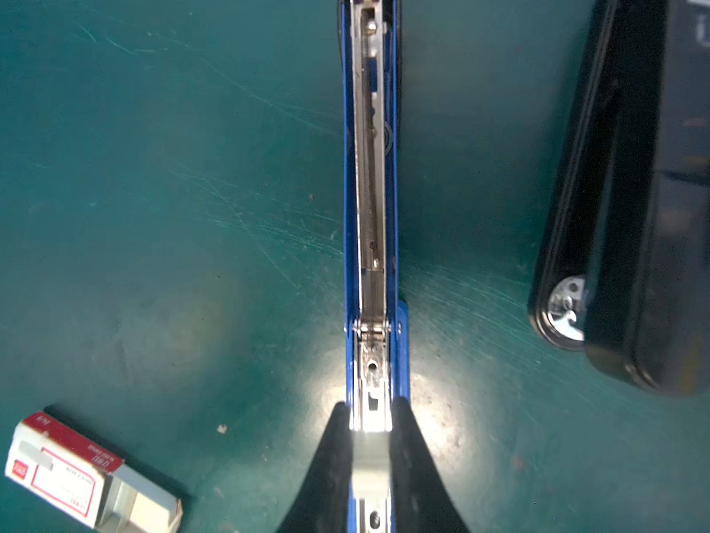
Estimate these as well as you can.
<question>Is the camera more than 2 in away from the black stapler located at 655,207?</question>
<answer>Yes</answer>
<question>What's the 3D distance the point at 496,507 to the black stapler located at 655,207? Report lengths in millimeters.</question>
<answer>158</answer>
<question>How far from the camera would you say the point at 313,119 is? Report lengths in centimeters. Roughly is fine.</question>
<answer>15</answer>
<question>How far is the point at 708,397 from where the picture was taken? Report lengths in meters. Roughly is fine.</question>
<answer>0.14</answer>
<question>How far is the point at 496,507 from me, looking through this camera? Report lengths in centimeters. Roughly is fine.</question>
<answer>17</answer>
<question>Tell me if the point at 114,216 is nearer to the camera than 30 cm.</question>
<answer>Yes</answer>
